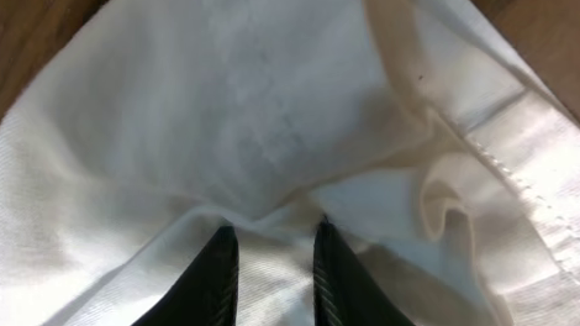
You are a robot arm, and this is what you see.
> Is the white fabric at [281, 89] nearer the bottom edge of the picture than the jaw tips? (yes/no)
No
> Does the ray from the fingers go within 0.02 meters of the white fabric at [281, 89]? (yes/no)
No
